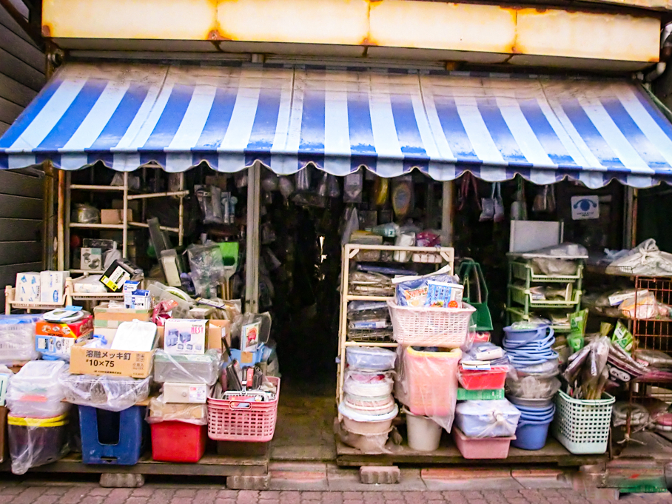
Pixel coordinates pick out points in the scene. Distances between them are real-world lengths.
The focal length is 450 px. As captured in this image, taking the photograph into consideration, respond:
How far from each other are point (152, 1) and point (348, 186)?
3125 mm

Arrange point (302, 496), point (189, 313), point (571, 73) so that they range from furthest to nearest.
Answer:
point (571, 73) > point (189, 313) > point (302, 496)

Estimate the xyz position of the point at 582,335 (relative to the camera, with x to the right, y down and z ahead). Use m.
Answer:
(2.81, 0.95, 5.13)

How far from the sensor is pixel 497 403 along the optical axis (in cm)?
449

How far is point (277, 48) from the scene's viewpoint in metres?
5.43

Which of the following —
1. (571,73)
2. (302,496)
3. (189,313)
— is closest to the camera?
(302,496)

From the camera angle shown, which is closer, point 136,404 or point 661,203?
point 136,404

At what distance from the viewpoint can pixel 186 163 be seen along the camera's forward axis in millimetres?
4334

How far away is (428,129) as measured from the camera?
4.89 m

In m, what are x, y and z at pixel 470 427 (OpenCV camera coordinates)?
(1.31, 1.72, 4.42)

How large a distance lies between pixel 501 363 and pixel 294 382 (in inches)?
126

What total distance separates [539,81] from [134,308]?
551cm

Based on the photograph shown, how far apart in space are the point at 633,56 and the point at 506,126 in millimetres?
1999

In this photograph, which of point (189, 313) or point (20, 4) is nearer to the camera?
point (189, 313)

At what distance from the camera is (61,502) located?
395 centimetres

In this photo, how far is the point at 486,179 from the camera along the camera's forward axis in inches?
174

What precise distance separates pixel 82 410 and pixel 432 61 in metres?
5.43

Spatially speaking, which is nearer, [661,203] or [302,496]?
[302,496]

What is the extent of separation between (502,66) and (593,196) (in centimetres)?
208

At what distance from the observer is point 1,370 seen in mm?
4342

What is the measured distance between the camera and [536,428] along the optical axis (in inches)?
182

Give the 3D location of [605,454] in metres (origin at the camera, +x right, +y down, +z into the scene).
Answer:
(2.77, 2.08, 4.63)

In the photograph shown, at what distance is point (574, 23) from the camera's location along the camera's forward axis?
5446 millimetres
